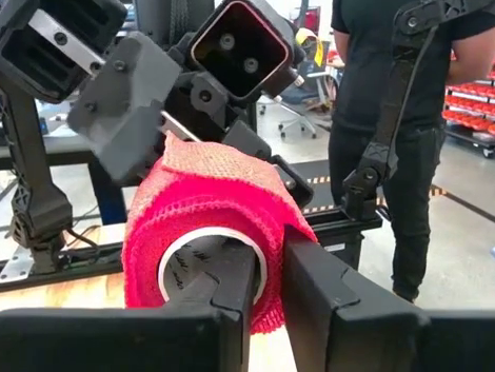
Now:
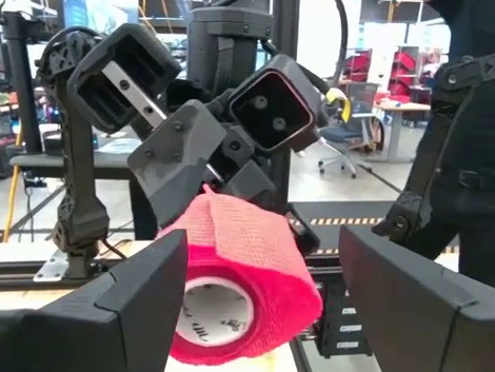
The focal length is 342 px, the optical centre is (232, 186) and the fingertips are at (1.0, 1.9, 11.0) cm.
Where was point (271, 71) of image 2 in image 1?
[234, 0]
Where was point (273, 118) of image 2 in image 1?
[243, 59]
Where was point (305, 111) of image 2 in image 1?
[280, 45]
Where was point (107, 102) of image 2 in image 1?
[45, 66]
